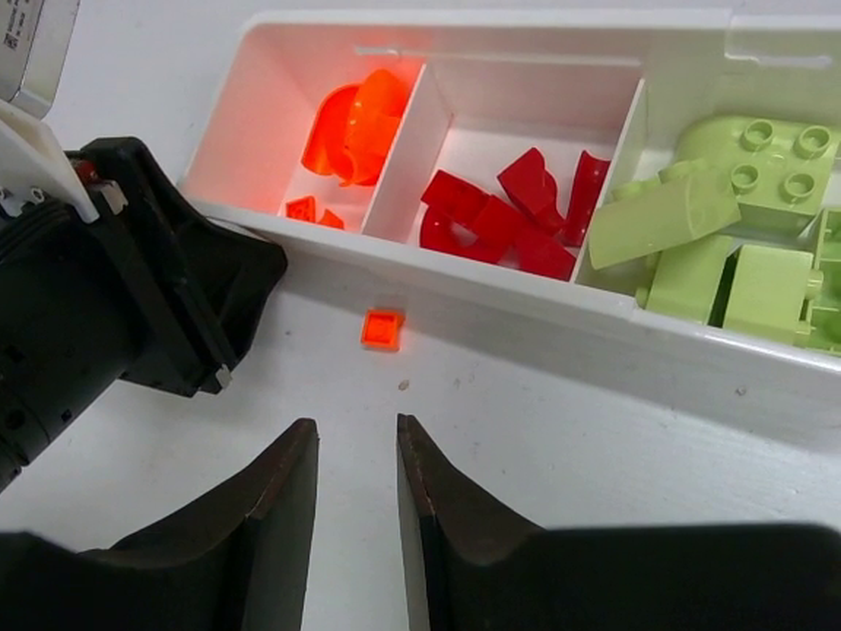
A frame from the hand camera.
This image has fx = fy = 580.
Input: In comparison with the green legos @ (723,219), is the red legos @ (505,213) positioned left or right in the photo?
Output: left
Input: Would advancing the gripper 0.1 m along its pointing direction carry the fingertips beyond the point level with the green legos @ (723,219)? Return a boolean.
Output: True
